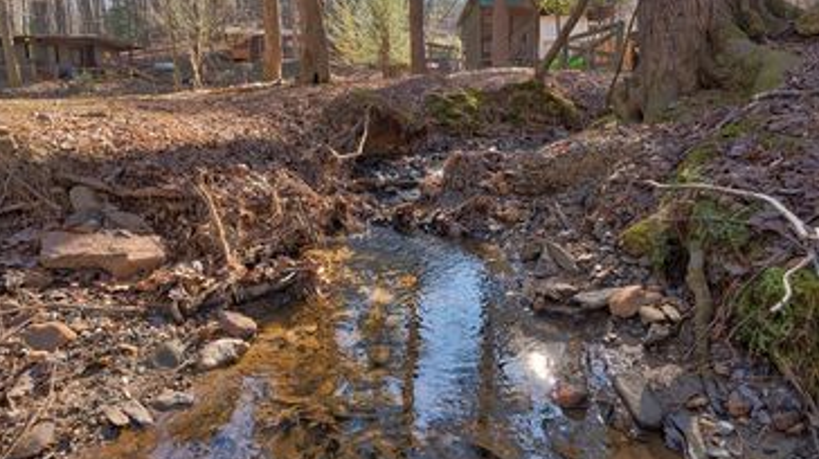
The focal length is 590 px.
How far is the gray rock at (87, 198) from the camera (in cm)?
439.1
